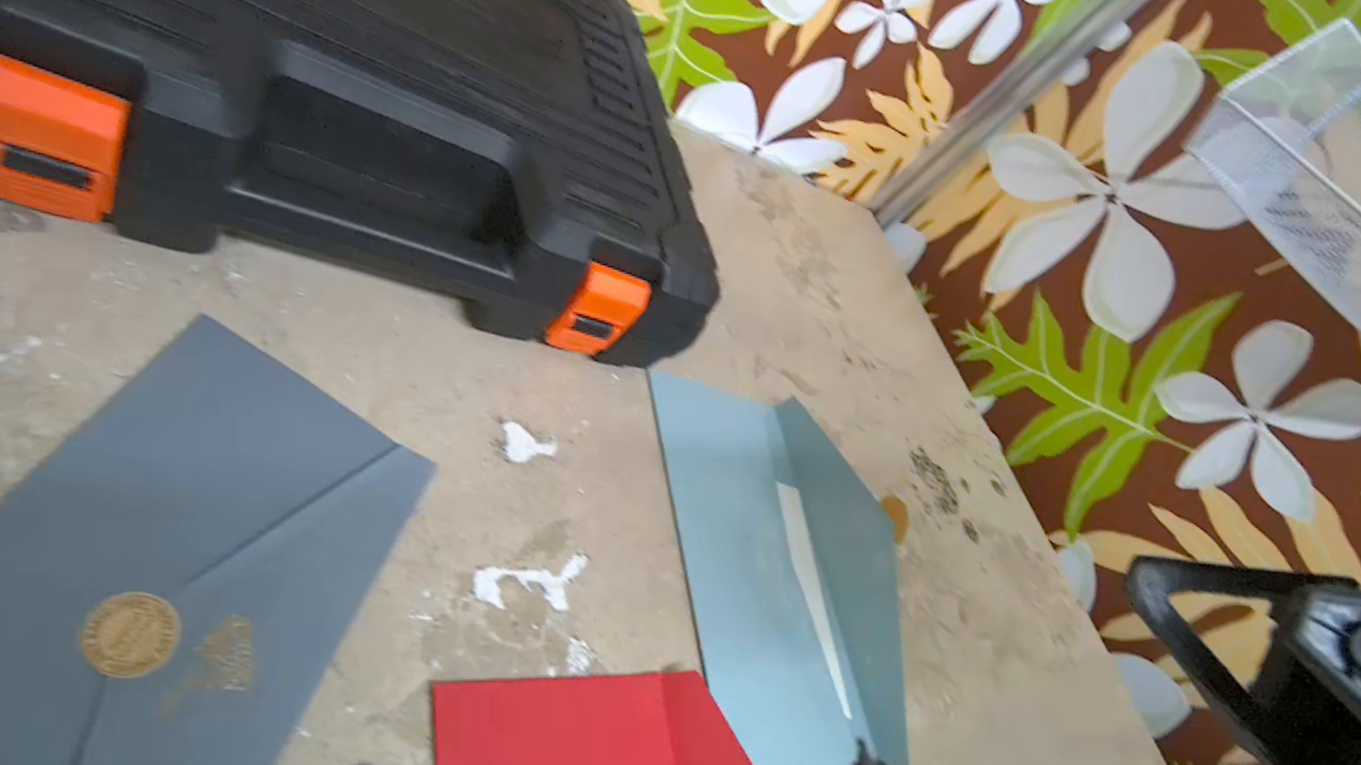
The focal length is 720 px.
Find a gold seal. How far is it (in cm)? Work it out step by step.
Location: (135, 629)
Endpoints: (112, 598), (150, 673)
Span in the image = sqrt((150 - 112)^2 + (673 - 598)^2) = 84 px
Actual span ≈ 2.5 cm
Depth = focal length * actual span / span in the image = 720 * 2.5 / 84 = 21.4 cm
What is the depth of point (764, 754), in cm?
34.4
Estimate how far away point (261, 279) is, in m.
0.31
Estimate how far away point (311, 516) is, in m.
0.27
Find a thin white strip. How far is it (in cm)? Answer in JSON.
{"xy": [786, 495], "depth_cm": 45.5}
